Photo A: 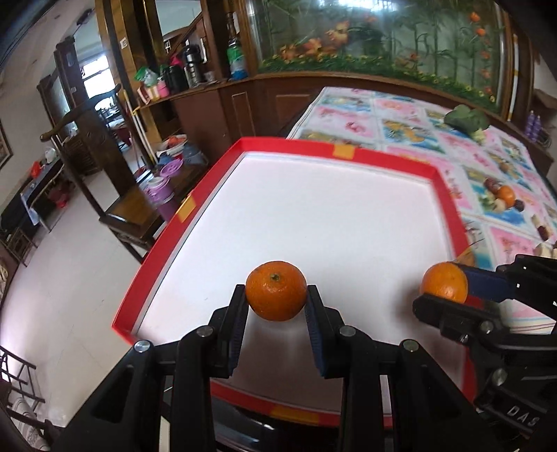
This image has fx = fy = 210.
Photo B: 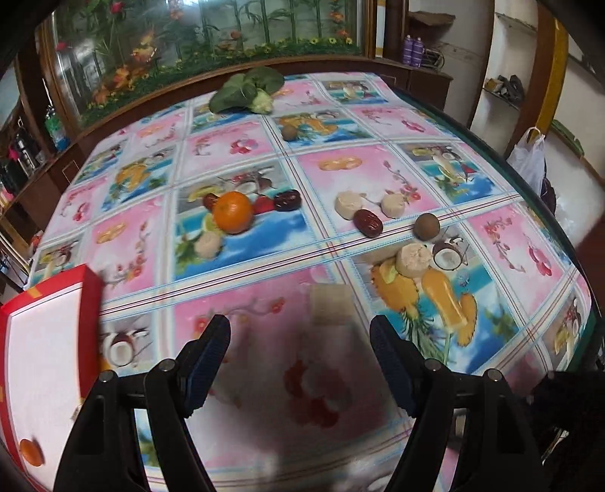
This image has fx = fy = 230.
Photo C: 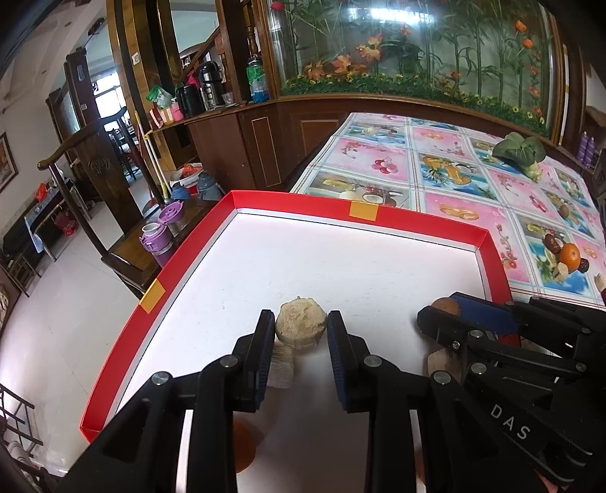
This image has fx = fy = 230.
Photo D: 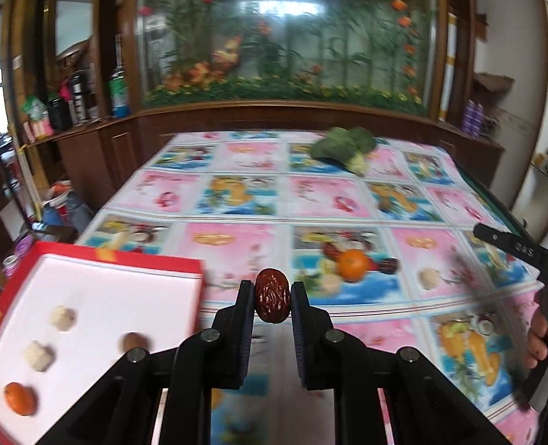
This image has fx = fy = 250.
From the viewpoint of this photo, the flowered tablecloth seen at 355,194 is 15.6 inches away.
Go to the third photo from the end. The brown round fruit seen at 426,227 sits 6.7 inches from the camera.
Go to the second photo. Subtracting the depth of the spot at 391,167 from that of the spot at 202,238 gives -2.6 inches.
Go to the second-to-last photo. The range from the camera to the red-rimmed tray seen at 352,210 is 7.7 inches.
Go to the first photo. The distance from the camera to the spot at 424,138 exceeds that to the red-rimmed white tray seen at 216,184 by 3.3 inches.
